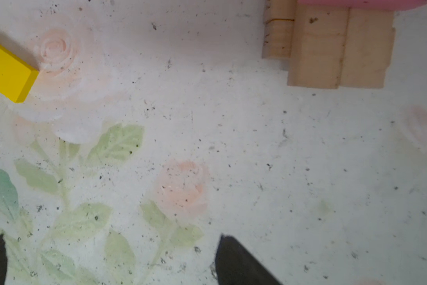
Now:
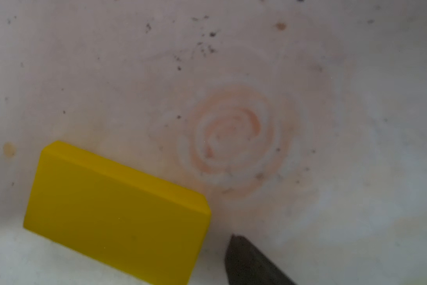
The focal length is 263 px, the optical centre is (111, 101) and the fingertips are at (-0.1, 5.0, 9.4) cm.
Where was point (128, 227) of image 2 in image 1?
[1, 70]
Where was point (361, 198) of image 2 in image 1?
[95, 84]
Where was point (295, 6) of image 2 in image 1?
[87, 2]
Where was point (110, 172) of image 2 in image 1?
[0, 47]
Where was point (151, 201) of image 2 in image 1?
[11, 60]
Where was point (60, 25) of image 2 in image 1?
out of view
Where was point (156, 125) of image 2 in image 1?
[27, 38]
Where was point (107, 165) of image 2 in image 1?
[1, 46]
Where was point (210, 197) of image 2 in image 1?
[41, 73]
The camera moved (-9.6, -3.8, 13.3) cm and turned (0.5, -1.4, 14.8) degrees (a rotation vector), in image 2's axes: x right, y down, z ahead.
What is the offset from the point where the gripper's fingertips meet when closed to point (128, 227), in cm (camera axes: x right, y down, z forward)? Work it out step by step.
In image 1: (1, 70)
Lens distortion: small, but non-square pixels can throw off triangulation
Depth ~ 8.9 cm
Right of the camera ~ 0.6 cm
Down from the camera ~ 4.0 cm
From the fingertips = (right, down, depth) - fingertips = (0.6, 4.0, 8.9) - (-0.1, 5.0, 9.4) = (0.7, -1.0, -0.5) cm
Is that point where the fingertips would close? maybe
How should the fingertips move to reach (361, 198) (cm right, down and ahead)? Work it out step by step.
In image 1: (95, 84)
Lens distortion: small
Without the rotation = (95, 84) rotated by (-0.5, 1.4, -14.8) degrees = (98, 90)
Disparity in x = 98 - 361 = -263 px
Pixels from centre = 98 - 111 = -13 px
Depth = (focal length * move right - pixels from centre * move ahead) / disparity = (263 * (-9.6) - (-13) * 13.3) / (-263) = (-2524.8 - (-172.9)) / (-263) = -2351.9 / (-263) = 8.9 cm
Right of the camera ~ 8.5 cm
Down from the camera ~ 3.1 cm
From the fingertips = (right, down, depth) - fingertips = (8.5, 3.1, 8.9) - (-0.1, 5.0, 9.4) = (8.6, -1.9, -0.5) cm
Is that point where the fingertips would close? no
